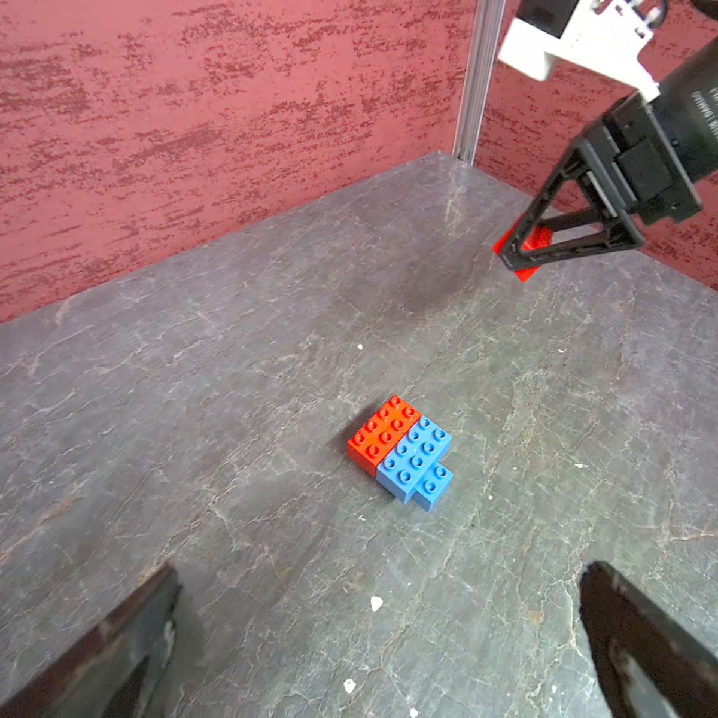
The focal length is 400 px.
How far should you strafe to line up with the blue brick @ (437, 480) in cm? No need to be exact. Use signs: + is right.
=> +5
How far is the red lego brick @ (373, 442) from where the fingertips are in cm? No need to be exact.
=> 24
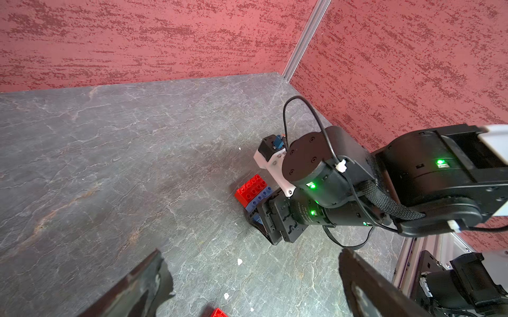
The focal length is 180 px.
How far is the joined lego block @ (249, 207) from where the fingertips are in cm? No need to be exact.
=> 24
